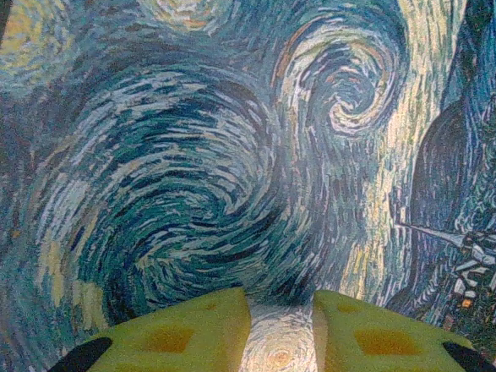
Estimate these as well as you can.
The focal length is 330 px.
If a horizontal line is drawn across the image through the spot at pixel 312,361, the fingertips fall above it.
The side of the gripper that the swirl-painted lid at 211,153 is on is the left.
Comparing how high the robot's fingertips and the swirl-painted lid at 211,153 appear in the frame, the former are lower.
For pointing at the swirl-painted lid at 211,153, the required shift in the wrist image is up.
